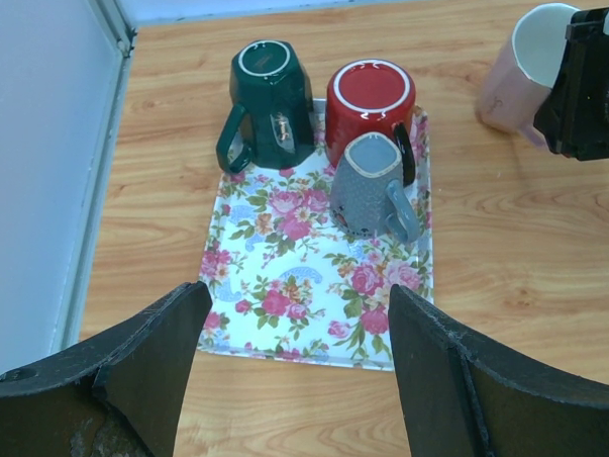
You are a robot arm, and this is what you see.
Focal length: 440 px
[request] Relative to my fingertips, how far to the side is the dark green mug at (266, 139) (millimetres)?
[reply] 30 millimetres to the left
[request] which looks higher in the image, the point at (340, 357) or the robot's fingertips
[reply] the robot's fingertips
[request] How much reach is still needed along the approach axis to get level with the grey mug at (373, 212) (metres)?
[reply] about 0.184 metres
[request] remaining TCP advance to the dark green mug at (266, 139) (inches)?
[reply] about 10.7 inches
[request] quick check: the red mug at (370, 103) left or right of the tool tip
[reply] right
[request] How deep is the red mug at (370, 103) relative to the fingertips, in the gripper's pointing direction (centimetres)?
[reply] about 26.3 centimetres
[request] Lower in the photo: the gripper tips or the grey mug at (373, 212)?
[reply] the gripper tips
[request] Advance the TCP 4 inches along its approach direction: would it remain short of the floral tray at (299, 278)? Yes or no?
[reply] yes
